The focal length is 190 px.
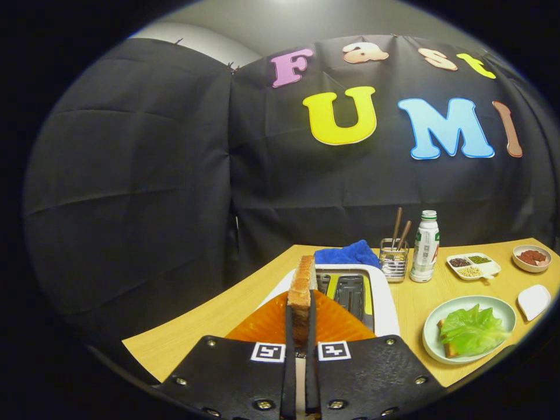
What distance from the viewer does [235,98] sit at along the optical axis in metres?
0.832

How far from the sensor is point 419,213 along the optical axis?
1.724ft

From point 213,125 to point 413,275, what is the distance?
3.373ft

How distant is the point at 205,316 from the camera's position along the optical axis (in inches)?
12.73

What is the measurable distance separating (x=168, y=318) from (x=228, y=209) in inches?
26.99

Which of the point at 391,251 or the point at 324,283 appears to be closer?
the point at 324,283

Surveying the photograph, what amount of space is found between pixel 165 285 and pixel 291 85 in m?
1.158

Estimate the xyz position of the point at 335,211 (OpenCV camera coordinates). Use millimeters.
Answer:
(209, 6, 696)

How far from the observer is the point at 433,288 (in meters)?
0.292

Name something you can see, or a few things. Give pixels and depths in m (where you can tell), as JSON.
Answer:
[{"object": "plate", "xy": [437, 345]}, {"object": "toaster", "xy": [358, 295], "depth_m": 0.151}, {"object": "leafy greens", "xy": [472, 330]}, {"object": "bread slice", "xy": [302, 292]}]

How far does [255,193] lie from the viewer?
0.860m

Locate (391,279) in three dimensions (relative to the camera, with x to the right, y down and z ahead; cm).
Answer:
(26.8, 19.5, 37.0)

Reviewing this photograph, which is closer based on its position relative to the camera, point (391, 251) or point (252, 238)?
point (391, 251)

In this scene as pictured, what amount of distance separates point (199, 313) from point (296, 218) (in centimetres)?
56.0

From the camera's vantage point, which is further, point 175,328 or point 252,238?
point 252,238

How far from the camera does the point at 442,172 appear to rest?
0.456 metres

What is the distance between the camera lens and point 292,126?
0.733 meters

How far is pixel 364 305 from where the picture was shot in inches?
5.10
